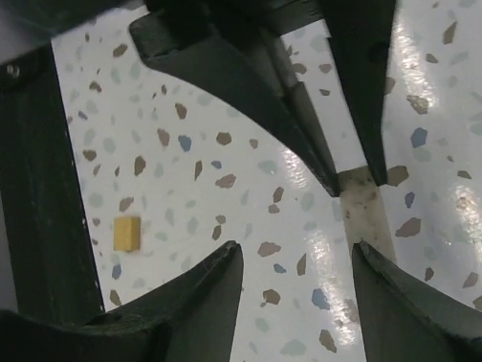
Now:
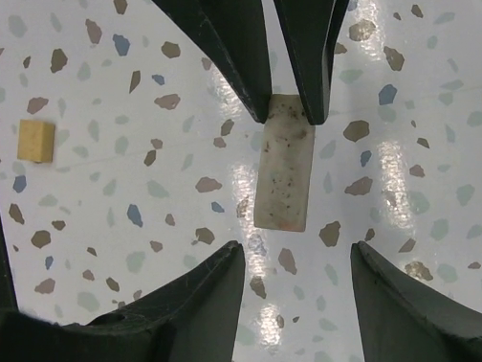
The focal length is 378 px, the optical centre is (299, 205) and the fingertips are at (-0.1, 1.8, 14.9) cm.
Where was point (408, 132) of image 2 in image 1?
[447, 168]
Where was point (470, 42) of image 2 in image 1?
out of view
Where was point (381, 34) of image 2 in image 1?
[401, 86]
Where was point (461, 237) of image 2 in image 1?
out of view
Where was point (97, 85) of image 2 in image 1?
[169, 179]
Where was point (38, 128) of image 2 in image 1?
[127, 223]
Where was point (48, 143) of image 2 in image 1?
[135, 233]
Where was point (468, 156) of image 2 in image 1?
out of view
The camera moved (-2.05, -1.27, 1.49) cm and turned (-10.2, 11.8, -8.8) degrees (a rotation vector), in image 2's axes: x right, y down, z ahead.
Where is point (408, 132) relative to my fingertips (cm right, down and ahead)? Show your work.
Same point in image 1: (447, 168)
Lens distortion: small
Without the rotation = (447, 168) rotated by (10.2, -11.8, 8.8) degrees = (375, 119)
Disparity in x = 375 - 408 = -33 px
Pixels from centre = 375 - 299 = 76 px
Depth = (focal length * move right - pixels from centre * move ahead) / disparity = (378 * (-2.05) - 76 * 1.49) / (-33) = (-774.9 - 113.24) / (-33) = -888.14 / (-33) = 26.9 cm
Right of the camera = (x - centre x) * depth / focal length = (408 - 299) * 26.9 / 378 = 7.8 cm
Down from the camera = (y - centre y) * depth / focal length = (132 - 205) * 26.9 / 378 = -5.2 cm
From the fingertips = (right, down, depth) - fingertips = (7.8, -5.2, 26.9) - (-0.1, 1.8, 14.9) = (7.9, -7.0, 12.0) cm
Between the fingers? no
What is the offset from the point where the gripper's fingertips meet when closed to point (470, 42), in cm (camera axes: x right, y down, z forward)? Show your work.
Same point in image 1: out of view, so can't triangulate
Depth ≈ 25.8 cm
Right of the camera = (x - centre x) * depth / focal length = (470 - 299) * 25.8 / 378 = 11.7 cm
Down from the camera = (y - centre y) * depth / focal length = (42 - 205) * 25.8 / 378 = -11.1 cm
From the fingertips = (right, down, depth) - fingertips = (11.7, -11.1, 25.8) - (-0.1, 1.8, 14.9) = (11.8, -12.9, 10.9) cm
Between the fingers? no
